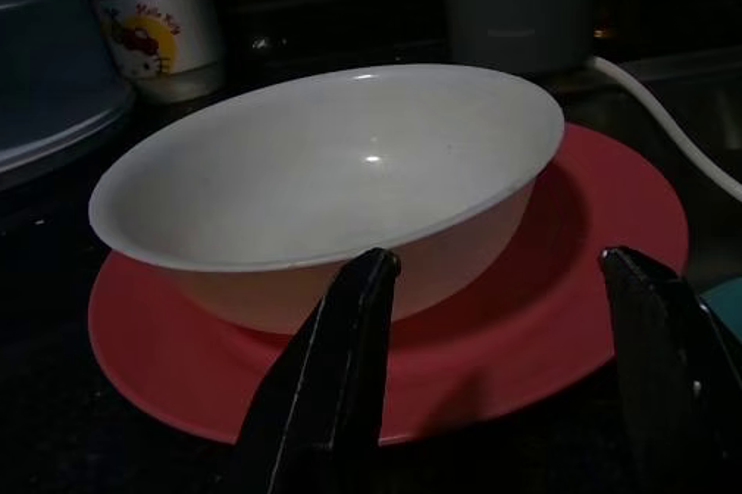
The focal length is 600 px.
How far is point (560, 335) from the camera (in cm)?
17.2
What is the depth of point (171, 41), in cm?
43.8
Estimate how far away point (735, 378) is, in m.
0.071
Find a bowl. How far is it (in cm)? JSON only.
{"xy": [249, 200], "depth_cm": 24.7}
